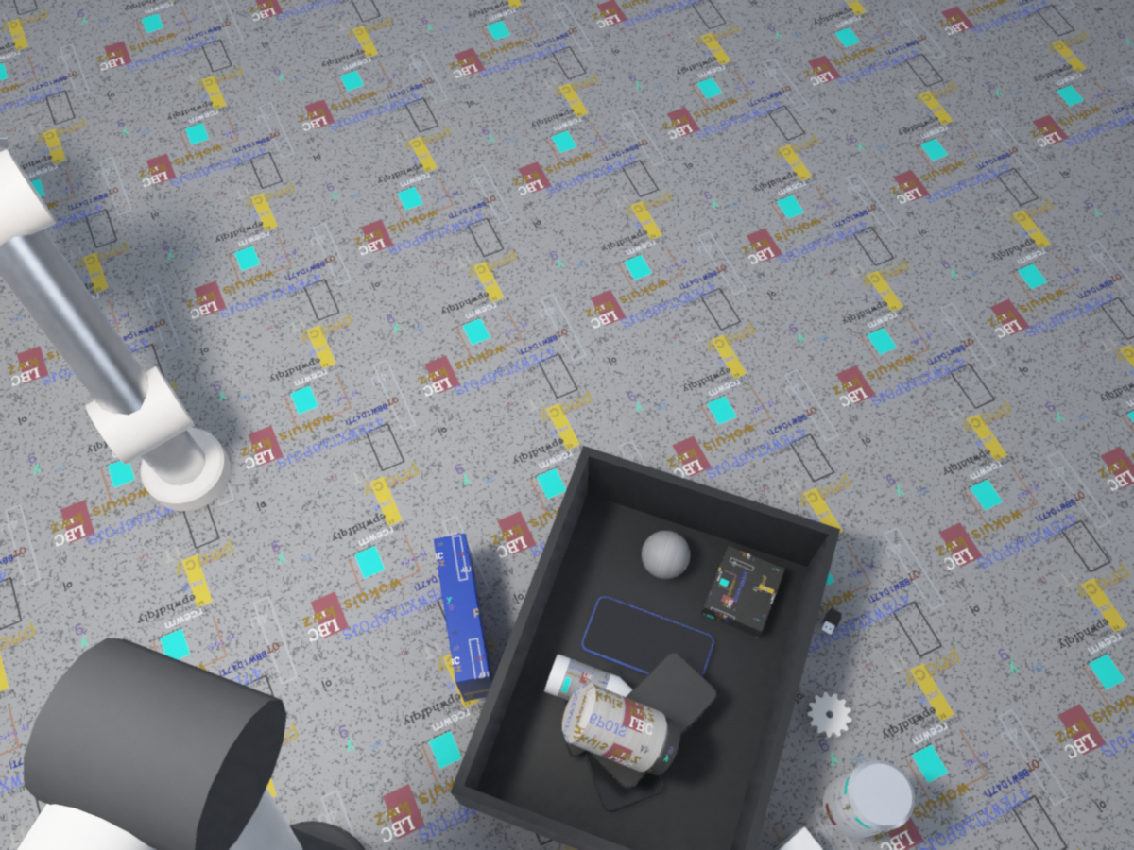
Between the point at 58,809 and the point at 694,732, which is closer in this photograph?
the point at 58,809

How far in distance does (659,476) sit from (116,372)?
1.937 ft

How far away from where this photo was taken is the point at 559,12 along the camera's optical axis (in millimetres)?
1658

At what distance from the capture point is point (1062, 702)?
3.956 ft

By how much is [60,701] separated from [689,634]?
29.97 inches

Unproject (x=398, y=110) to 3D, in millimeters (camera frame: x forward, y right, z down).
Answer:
(1575, -251, -468)

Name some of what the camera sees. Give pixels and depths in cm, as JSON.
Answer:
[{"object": "jar", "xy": [621, 729], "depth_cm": 105.8}, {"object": "gear", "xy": [834, 712], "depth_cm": 118.9}]

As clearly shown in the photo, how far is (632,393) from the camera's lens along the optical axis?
1374 millimetres

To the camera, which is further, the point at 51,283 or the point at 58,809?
the point at 51,283

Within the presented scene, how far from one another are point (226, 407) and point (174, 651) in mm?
316

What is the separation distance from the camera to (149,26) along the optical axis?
5.401ft

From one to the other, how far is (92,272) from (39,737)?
0.999m

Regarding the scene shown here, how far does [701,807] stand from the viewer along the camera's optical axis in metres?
1.155

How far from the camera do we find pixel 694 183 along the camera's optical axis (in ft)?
4.978

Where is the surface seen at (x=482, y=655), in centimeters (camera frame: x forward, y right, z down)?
(112.4, -9.0, 24.5)

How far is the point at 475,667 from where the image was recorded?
1119 millimetres

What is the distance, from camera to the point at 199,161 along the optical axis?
153.4 cm

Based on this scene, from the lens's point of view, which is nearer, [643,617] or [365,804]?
[365,804]
